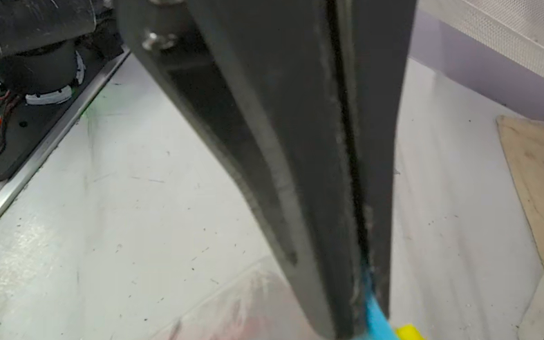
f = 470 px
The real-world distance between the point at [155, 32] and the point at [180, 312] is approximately 35.6 centimetres.
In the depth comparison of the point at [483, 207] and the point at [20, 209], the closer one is the point at [20, 209].
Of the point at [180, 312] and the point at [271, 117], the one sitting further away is the point at [180, 312].
